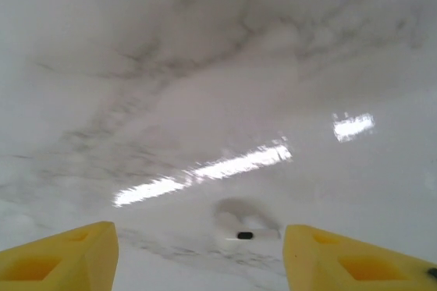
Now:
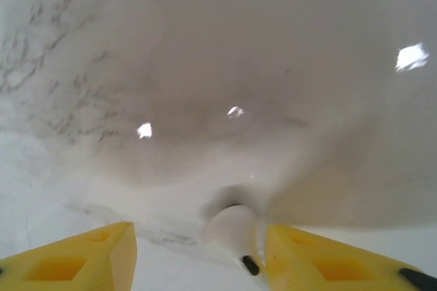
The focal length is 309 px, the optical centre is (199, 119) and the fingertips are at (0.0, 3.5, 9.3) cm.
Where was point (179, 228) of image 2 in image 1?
[185, 243]
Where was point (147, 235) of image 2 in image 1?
[160, 251]
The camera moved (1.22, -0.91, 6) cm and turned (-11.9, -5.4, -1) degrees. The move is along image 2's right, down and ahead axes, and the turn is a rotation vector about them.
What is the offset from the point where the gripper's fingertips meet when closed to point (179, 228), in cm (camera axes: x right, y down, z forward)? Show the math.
Same point in image 1: (185, 243)
Lens distortion: small
Corrected for the turn = (185, 243) rotated by (11.9, 5.4, 1) degrees = (213, 173)
Parallax in y = 173 - 228 = -55 px
Pixels from centre = 173 - 119 = 54 px
Depth = (focal length * move down - pixels from centre * move ahead) / parallax = (309 * (-0.91) - 54 * 6) / (-55) = (-281.19 - 324) / (-55) = -605.19 / (-55) = 11.0 cm
Right of the camera = (x - centre x) * depth / focal length = (179 - 199) * 11.0 / 309 = -0.7 cm
Down from the camera = (y - centre y) * depth / focal length = (228 - 119) * 11.0 / 309 = 3.9 cm
From the fingertips = (right, down, depth) - fingertips = (-0.7, 3.9, 11.0) - (0.0, 3.5, 9.3) = (-0.7, 0.4, 1.7) cm
Would the fingertips close on that exact spot? maybe
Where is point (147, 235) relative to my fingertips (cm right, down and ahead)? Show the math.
Same point in image 1: (160, 251)
Lens distortion: small
Corrected for the turn = (160, 251) rotated by (11.9, 5.4, 1) degrees = (189, 179)
Parallax in y = 179 - 235 = -56 px
Pixels from centre = 179 - 119 = 60 px
Depth = (focal length * move down - pixels from centre * move ahead) / parallax = (309 * (-0.91) - 60 * 6) / (-56) = (-281.19 - 360) / (-56) = -641.19 / (-56) = 11.4 cm
Right of the camera = (x - centre x) * depth / focal length = (147 - 199) * 11.4 / 309 = -1.9 cm
Down from the camera = (y - centre y) * depth / focal length = (235 - 119) * 11.4 / 309 = 4.3 cm
From the fingertips = (right, down, depth) - fingertips = (-1.9, 4.3, 11.4) - (0.0, 3.5, 9.3) = (-1.9, 0.8, 2.1) cm
Would the fingertips close on that exact spot? no
